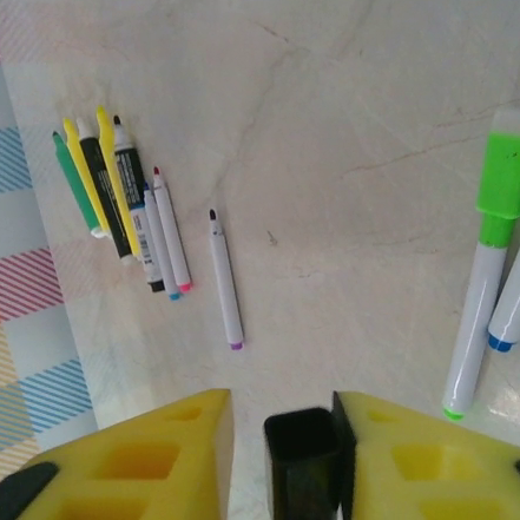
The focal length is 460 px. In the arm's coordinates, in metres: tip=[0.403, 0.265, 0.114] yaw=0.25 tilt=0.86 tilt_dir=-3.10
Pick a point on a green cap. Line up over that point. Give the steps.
Green cap: pixel (513, 145)
Where the gripper would land: (493, 290)
Offset right in the picture ≈ 0.003 m
Offset up in the picture ≈ 0.047 m
Picture right, in the arm's axes = (cos(yaw), sin(yaw)) = (cos(0.25), sin(0.25)) = (0.969, 0.247)
Picture up, in the arm's axes = (-sin(yaw), cos(yaw)) = (-0.247, 0.969)
Move = offset right × picture right + offset up × picture up = 0.003 × (0.969, 0.247) + 0.047 × (-0.247, 0.969) = (-0.009, 0.046) m
Goal = tip + move = (0.403, 0.265) + (-0.009, 0.046) = (0.394, 0.311) m
Distance to move = √((-0.009)² + 0.046²) = 0.047 m
Lined up before the move (within 0.02 m)? 0.047 ≥ 0.02, so no
